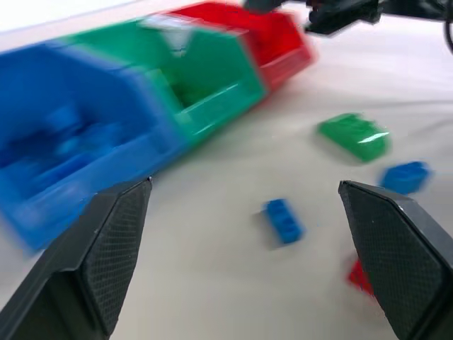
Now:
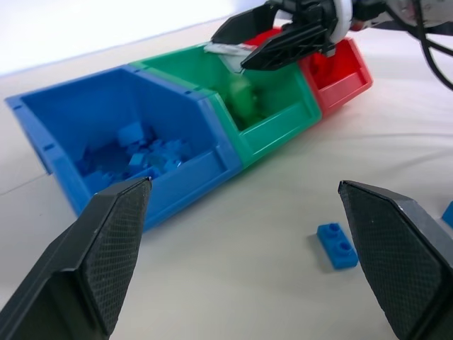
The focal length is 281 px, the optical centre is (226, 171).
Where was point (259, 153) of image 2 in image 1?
[202, 133]
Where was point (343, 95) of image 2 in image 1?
[286, 71]
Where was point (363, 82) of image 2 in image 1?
[306, 58]
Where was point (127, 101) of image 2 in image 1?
[53, 81]
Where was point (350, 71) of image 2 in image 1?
[292, 47]
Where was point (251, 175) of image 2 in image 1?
[196, 156]
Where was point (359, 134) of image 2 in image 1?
[302, 110]
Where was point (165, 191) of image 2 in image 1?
[98, 179]
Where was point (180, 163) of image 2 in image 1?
[115, 147]
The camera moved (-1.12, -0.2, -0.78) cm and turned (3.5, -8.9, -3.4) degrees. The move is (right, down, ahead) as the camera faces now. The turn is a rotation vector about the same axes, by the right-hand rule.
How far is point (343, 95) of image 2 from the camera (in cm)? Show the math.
Same point in image 1: (286, 71)
Lens distortion: small
With the camera's turn undone = (286, 71) rotated by (-3.5, 8.9, 3.4) degrees = (338, 91)
Parallax in x = 338 - 343 = -5 px, too small to triangulate
Depth ≈ 33.2 cm
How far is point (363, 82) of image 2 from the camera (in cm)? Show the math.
Same point in image 1: (306, 58)
Lens distortion: small
With the camera's turn undone = (306, 58) rotated by (-3.5, 8.9, 3.4) degrees = (360, 78)
Parallax in y = 78 - 82 = -4 px, too small to triangulate
Depth ≈ 35.9 cm
